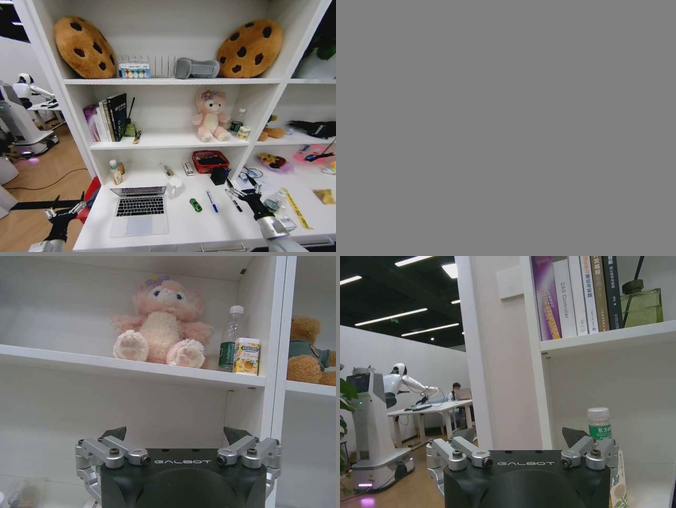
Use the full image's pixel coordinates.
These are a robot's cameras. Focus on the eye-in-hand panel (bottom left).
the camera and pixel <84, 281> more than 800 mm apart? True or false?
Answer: False
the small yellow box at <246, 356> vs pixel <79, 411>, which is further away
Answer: pixel <79, 411>
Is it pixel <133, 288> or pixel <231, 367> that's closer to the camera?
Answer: pixel <231, 367>
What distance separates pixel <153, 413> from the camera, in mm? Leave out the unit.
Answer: 608
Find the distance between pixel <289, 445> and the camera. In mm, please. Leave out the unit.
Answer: 602
